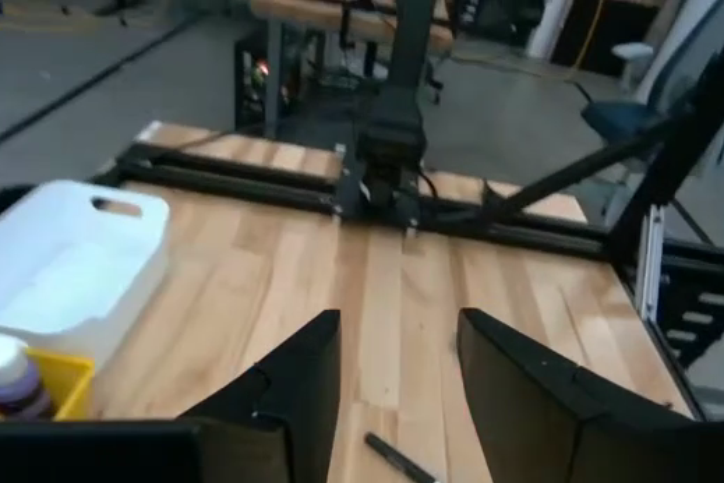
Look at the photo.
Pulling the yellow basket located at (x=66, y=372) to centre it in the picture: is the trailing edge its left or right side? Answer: Left
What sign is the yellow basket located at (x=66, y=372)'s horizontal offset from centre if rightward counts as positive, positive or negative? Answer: Negative
